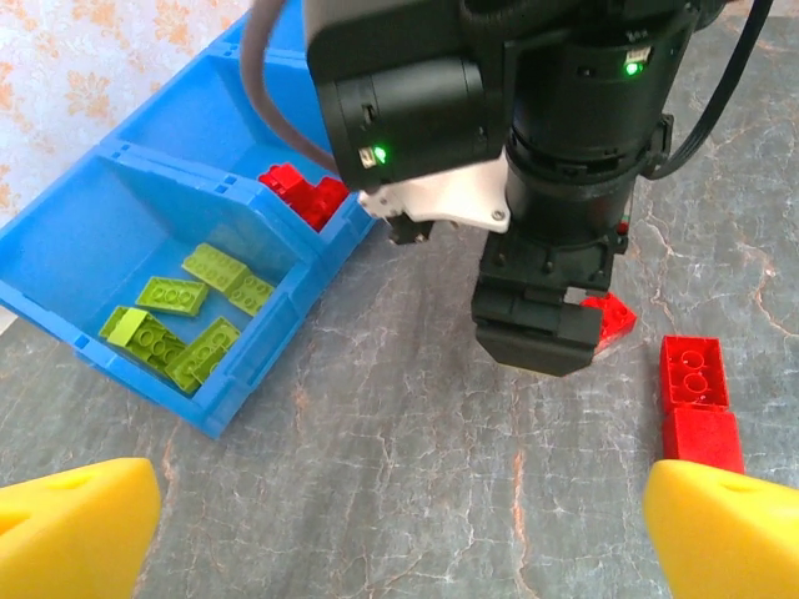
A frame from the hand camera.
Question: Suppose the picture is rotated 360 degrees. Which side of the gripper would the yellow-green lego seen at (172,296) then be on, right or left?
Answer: Left

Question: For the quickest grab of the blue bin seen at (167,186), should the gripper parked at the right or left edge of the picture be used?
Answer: Left

